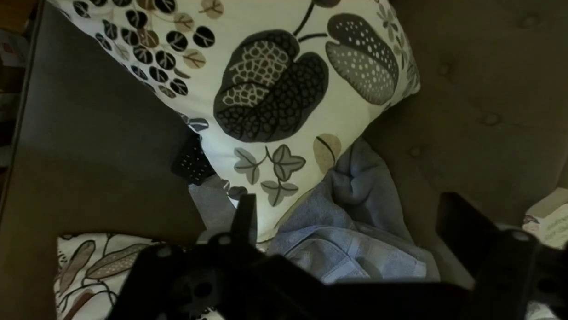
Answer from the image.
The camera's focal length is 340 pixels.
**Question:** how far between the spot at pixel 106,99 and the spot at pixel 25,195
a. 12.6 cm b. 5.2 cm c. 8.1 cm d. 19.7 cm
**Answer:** d

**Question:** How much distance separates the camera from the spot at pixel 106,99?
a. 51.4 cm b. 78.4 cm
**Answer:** a

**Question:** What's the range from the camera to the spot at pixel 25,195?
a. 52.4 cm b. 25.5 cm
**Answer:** a

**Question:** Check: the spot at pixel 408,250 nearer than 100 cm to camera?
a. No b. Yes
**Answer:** b

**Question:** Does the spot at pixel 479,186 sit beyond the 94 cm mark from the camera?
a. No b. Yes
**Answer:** a

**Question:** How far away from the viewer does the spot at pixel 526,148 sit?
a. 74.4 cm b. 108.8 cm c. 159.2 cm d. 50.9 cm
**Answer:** d

